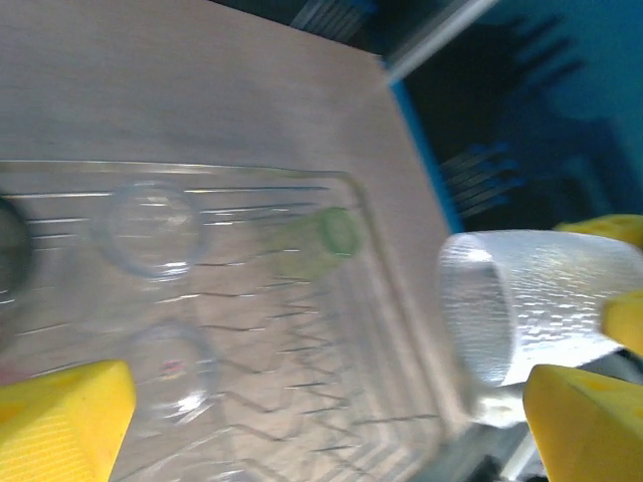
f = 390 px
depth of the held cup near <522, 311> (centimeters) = 16.2
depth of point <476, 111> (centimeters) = 76.8
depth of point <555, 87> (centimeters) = 66.7
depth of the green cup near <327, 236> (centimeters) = 38.7
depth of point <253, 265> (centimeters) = 44.6
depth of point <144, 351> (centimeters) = 23.8
